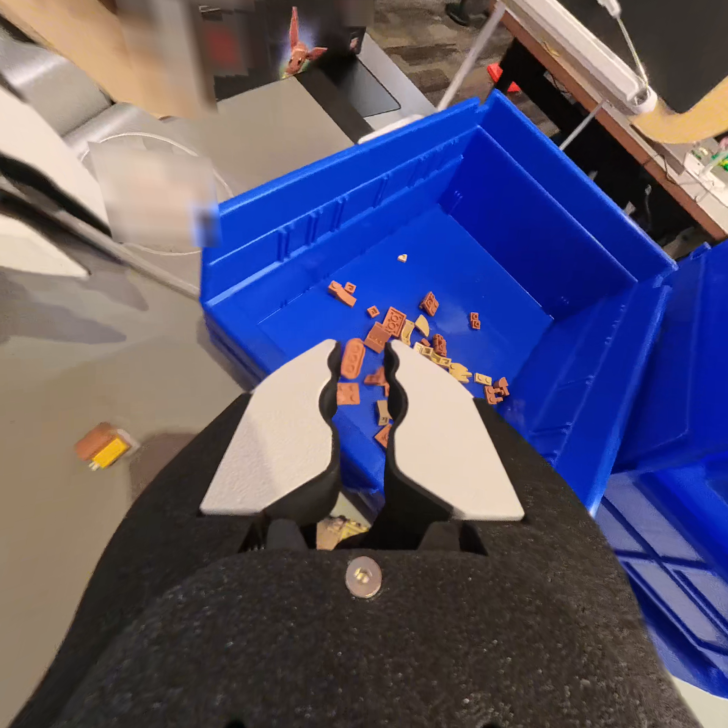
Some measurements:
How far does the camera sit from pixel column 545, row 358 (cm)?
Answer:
27.9 cm
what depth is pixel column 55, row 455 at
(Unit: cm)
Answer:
18.3 cm
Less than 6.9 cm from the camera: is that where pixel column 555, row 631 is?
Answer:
yes
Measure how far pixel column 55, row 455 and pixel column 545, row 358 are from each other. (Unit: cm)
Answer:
36.9 cm
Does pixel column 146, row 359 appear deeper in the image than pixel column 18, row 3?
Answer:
no
